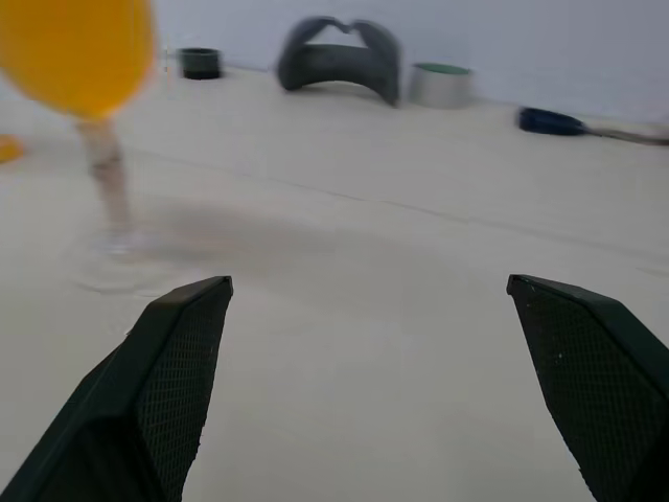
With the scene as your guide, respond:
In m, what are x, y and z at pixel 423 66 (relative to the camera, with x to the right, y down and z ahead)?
(0.128, -0.244, 0.541)

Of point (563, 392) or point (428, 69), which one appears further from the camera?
point (428, 69)

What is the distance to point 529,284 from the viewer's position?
0.094 metres

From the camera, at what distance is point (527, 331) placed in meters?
0.095

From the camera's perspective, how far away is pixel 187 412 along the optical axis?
73mm

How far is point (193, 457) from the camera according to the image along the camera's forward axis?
0.247 ft

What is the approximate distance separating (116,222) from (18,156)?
18.9 centimetres

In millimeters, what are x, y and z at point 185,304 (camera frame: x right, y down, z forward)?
(-26, 10, 76)

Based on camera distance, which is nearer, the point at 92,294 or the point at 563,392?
the point at 563,392

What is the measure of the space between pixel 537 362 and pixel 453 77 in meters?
0.497

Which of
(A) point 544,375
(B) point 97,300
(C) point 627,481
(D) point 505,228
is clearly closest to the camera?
(C) point 627,481

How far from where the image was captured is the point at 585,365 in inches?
2.88

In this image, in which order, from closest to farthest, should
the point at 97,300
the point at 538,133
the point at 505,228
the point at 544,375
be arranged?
the point at 544,375
the point at 97,300
the point at 505,228
the point at 538,133

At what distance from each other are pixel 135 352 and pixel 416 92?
541 millimetres

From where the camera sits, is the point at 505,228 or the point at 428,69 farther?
the point at 428,69

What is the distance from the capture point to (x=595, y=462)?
0.070 metres

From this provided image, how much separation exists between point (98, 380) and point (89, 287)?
0.176 m

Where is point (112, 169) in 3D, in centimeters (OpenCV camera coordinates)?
(-10.5, -3.9, 19.9)

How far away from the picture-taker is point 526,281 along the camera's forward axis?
96 millimetres

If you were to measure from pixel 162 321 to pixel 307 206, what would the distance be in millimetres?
230

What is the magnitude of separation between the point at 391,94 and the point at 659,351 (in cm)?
50.4

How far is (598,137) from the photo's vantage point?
497 millimetres

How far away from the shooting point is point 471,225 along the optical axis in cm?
28.9
